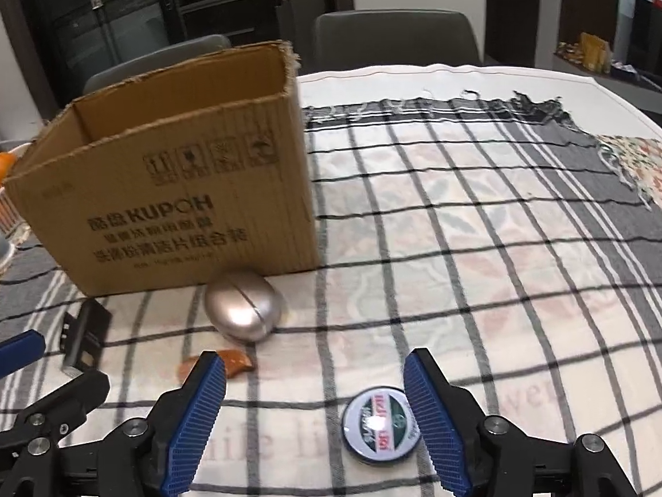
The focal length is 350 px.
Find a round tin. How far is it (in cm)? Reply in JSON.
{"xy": [381, 424], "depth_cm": 18.1}
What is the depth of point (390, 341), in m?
0.236
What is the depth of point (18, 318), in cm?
29.0
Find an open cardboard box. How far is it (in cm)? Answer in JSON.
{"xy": [176, 191], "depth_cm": 21.2}
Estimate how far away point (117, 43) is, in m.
1.194
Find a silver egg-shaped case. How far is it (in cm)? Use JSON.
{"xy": [242, 309], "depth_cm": 23.7}
